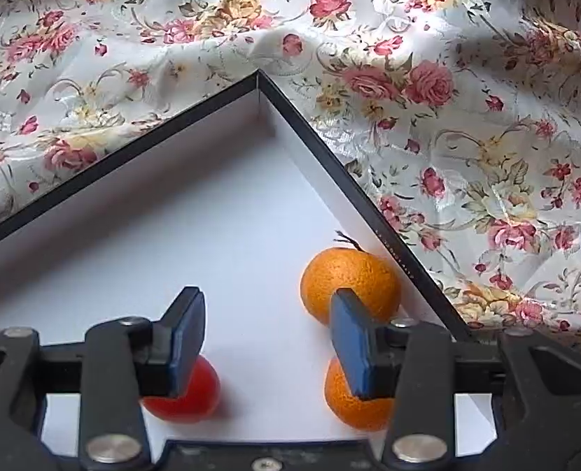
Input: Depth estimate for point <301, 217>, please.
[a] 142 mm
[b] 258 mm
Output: [b]
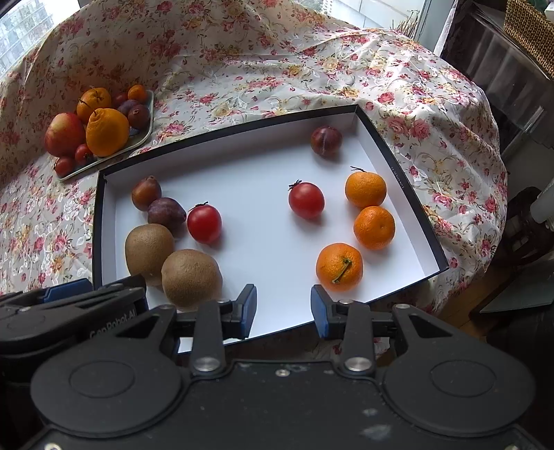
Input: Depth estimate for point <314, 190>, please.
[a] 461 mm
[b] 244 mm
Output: [b]
